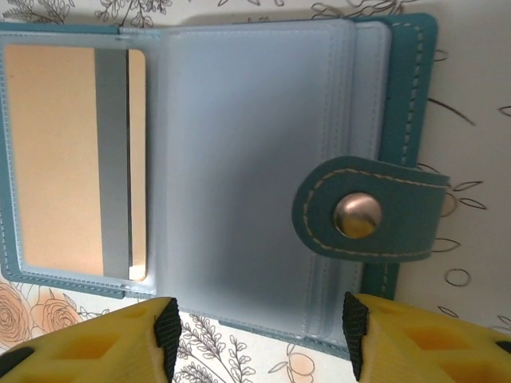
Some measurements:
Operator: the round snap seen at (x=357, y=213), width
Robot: ~0.5 inches
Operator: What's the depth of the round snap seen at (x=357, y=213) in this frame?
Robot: ~3.2 inches
